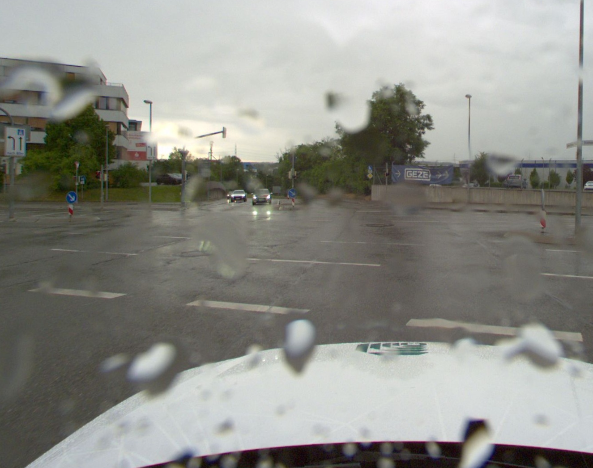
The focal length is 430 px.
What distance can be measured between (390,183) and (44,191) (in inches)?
1478

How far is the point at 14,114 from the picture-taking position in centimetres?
5886

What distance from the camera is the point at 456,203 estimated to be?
1144 inches

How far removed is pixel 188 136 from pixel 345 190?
27751 mm

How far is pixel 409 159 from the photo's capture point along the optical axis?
43047mm

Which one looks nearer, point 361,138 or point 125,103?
point 361,138

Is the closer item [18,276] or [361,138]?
[18,276]

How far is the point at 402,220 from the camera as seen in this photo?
59.9ft

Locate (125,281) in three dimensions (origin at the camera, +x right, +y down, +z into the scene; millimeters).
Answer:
(-2676, 722, 8019)

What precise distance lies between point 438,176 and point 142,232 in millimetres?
23359

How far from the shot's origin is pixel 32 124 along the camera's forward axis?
59.7 metres

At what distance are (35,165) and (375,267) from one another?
51779 mm

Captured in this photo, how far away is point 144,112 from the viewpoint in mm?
34118

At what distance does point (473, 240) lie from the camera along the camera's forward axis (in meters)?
11.1

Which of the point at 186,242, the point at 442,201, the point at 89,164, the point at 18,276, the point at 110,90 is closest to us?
the point at 18,276

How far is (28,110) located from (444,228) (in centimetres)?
5982

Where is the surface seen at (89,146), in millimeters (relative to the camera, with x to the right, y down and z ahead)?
(-21527, -9574, 51737)

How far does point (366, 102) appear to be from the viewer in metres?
41.6

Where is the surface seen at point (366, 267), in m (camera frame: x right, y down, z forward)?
(1.35, 0.63, 8.06)

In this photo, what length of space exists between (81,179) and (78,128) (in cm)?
680

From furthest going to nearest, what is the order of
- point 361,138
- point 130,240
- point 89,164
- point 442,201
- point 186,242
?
point 89,164 → point 361,138 → point 442,201 → point 130,240 → point 186,242

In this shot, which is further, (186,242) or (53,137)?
(53,137)

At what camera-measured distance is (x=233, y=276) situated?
8.09 meters
